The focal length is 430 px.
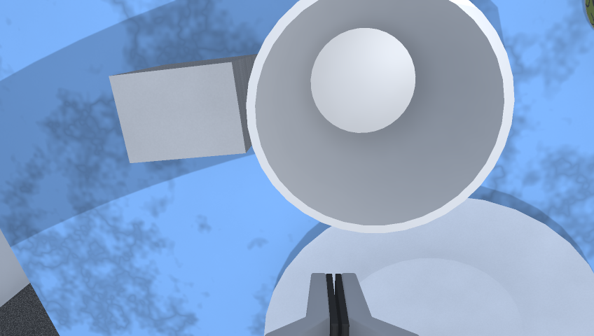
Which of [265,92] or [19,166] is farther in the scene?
[19,166]

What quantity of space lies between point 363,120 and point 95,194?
0.168 metres

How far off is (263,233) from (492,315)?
0.147 meters

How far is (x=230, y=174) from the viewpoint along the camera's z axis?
25.0cm

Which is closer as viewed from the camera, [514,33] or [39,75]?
[514,33]

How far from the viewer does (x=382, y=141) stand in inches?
8.43

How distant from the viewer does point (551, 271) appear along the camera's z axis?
23.6 cm

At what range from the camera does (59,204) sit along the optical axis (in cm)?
26.7

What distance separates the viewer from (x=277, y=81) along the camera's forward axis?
0.534 feet

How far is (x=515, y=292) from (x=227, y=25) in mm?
221

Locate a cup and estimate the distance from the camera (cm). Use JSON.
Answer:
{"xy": [380, 109], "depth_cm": 22.6}

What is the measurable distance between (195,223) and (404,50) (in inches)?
6.13

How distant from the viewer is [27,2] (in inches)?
9.05

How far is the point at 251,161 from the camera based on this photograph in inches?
9.68

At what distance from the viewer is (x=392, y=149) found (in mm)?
202

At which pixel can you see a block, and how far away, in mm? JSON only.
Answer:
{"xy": [185, 109], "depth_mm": 178}

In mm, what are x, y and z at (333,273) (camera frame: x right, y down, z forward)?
(22, 62, 251)

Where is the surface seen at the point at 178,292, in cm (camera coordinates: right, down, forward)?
(-7.7, 8.1, 27.9)
